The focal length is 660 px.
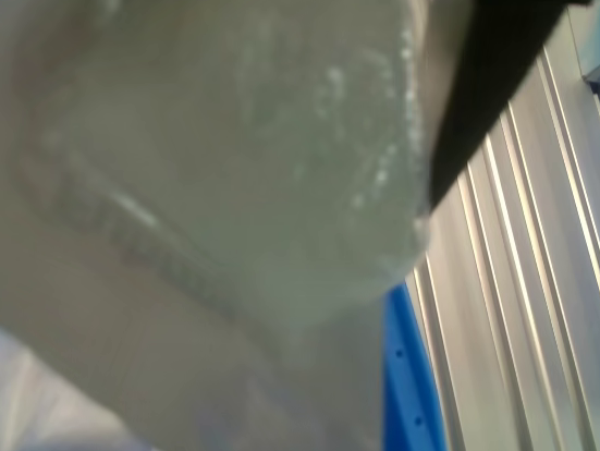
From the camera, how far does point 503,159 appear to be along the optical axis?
1.339 feet

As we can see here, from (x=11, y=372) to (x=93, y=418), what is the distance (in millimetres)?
38

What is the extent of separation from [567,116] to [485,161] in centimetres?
8.0

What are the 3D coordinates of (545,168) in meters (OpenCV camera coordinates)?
(0.152, -0.036, 0.418)

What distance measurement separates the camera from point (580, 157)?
43.1 centimetres

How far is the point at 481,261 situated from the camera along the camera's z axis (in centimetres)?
37.8

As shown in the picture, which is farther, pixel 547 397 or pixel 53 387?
pixel 547 397

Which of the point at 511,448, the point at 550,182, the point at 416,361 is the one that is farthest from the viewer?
the point at 550,182

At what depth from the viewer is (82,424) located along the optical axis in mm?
252

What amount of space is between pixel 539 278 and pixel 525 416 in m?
0.080

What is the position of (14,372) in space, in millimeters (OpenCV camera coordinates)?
(-111, 57, 259)

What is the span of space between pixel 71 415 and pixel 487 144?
0.923 ft

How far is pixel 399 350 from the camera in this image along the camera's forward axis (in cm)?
20.6

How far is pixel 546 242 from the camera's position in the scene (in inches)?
15.71

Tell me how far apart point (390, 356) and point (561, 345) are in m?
0.211

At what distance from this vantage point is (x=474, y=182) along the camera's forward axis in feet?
1.293

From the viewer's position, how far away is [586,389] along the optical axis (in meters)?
0.375

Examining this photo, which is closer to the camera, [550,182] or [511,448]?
[511,448]

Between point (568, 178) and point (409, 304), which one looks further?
point (568, 178)

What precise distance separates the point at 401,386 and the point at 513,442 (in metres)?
0.176

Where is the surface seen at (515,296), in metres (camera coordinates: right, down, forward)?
(0.121, 0.040, 0.378)

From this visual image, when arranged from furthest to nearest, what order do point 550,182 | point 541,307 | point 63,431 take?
point 550,182 → point 541,307 → point 63,431

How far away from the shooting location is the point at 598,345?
1.271ft
